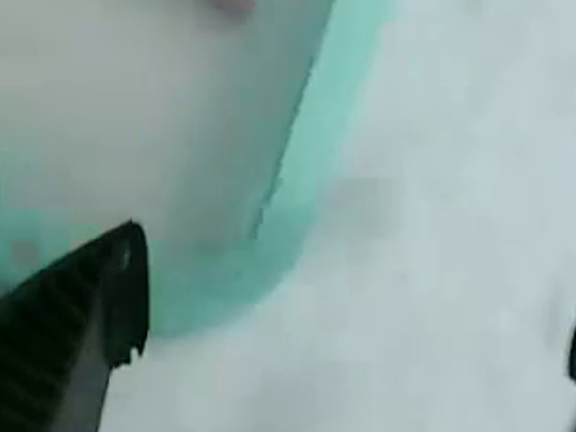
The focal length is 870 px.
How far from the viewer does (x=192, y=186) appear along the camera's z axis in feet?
0.538

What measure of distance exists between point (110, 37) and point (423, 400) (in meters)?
0.092

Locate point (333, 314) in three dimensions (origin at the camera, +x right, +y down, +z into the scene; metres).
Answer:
(0.009, 0.019, 0.172)

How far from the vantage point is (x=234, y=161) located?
16.7 centimetres

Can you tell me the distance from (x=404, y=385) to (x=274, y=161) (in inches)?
1.95

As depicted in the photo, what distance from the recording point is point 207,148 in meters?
0.165

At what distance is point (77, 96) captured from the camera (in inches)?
6.18

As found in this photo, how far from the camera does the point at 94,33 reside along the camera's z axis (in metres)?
0.158

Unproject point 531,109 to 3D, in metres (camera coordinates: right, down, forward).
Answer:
(0.051, -0.023, 0.189)

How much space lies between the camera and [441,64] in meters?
0.184

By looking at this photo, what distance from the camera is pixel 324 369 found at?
17.1 centimetres

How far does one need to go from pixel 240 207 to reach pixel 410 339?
4.2 centimetres

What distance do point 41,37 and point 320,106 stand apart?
0.183 feet

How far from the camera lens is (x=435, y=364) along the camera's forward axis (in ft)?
0.580

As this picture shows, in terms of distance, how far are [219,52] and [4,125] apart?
0.142 feet

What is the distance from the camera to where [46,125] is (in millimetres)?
155

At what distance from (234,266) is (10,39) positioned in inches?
2.34

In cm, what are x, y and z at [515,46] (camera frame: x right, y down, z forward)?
(4.8, -3.6, 18.9)
